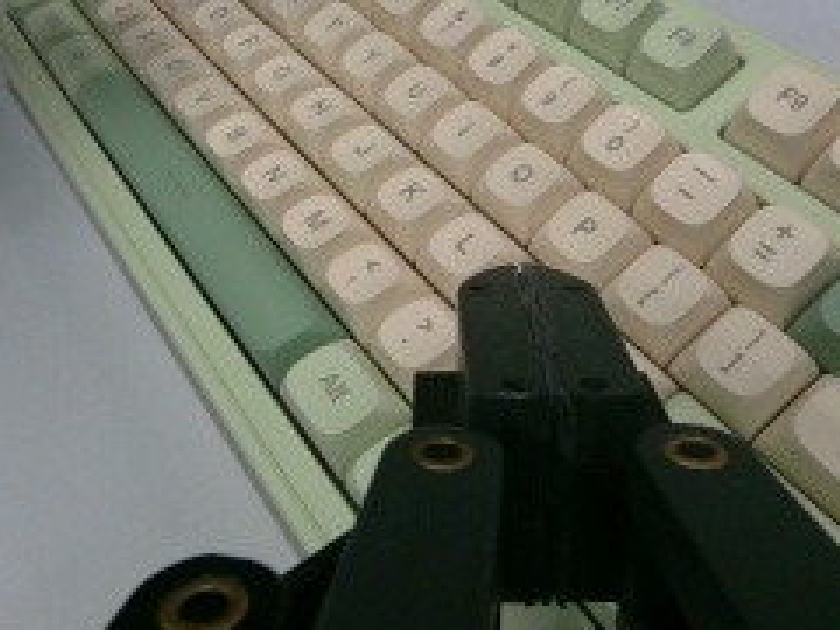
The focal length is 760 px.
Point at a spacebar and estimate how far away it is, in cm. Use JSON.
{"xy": [281, 323], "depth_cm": 14.8}
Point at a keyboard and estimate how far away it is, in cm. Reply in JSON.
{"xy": [376, 96], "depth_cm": 18.1}
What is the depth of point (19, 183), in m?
0.23
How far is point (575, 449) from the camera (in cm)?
7.5
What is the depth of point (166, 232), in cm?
17.1
